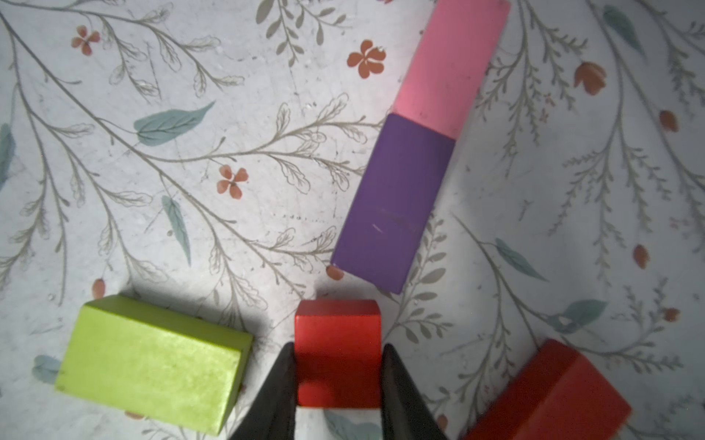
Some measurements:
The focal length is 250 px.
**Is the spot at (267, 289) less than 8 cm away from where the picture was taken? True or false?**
false

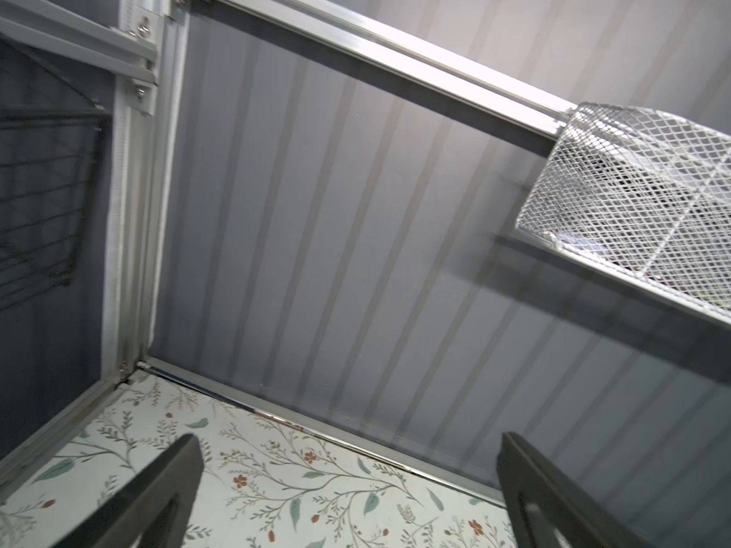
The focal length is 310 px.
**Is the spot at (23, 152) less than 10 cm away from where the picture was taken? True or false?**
false

